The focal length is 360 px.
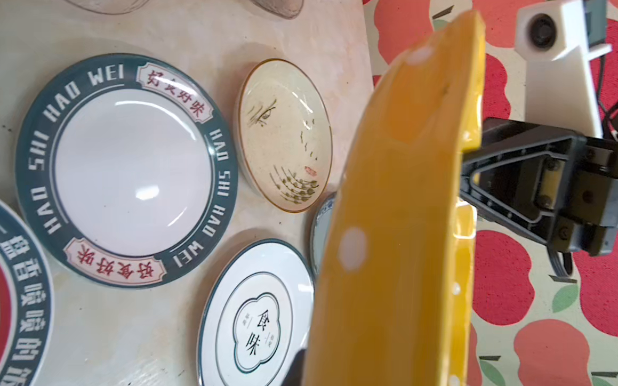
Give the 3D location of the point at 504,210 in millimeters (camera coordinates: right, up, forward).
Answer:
(112, -9, 193)

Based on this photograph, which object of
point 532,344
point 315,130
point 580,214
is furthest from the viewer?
point 532,344

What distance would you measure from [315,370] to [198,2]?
0.41 metres

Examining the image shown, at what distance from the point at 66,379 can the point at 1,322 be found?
0.06 metres

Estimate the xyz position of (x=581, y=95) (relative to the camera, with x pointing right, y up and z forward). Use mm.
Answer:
(166, 55, 196)

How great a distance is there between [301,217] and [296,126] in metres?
0.12

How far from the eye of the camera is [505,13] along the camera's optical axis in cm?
60.9

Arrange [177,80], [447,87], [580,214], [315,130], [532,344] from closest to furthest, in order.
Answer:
[447,87] → [580,214] → [177,80] → [315,130] → [532,344]

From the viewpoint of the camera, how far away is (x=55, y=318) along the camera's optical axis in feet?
0.92

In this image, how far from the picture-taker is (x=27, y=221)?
25.3 cm

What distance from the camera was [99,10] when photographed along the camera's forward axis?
30.6cm

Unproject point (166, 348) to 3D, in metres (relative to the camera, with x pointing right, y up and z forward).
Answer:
(-0.122, -0.126, 0.342)

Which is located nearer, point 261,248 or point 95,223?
point 95,223

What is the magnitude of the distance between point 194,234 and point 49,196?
118 mm

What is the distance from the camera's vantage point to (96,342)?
0.30 meters

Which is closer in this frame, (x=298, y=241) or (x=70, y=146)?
(x=70, y=146)

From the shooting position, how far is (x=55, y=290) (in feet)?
0.92

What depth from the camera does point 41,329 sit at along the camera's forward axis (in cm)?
26.0

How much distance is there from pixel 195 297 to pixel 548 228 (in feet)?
1.01

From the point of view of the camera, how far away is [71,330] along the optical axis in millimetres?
287

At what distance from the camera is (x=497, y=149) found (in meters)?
0.19

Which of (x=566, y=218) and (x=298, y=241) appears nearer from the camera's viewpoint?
(x=566, y=218)

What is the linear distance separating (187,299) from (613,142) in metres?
0.36
